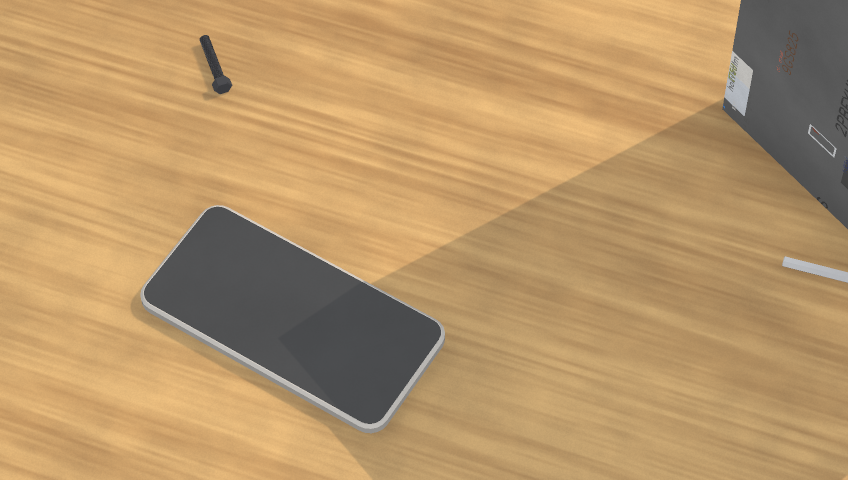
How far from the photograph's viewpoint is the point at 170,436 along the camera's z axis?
115.8 cm

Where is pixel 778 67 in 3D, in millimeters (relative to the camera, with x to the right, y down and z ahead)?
(185, -90, 1182)

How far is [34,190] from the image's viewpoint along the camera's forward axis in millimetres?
1238

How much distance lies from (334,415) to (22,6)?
32.6 cm

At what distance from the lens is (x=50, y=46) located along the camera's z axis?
1.29 m

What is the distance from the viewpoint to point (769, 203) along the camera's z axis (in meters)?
1.23

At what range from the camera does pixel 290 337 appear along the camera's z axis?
1178mm

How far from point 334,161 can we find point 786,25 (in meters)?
0.26

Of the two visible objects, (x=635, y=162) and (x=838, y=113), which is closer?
(x=838, y=113)

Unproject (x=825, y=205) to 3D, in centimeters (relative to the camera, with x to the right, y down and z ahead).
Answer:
(21.7, -1.9, 122.3)

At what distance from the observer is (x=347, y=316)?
3.886 feet

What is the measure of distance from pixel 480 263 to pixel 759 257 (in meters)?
0.15

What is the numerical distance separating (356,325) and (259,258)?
0.07 metres

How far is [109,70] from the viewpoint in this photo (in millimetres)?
1280

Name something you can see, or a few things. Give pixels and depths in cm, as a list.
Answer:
- phone (294, 318): 118.4 cm

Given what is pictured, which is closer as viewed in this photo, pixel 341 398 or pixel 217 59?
pixel 341 398

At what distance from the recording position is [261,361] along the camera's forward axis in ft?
3.84
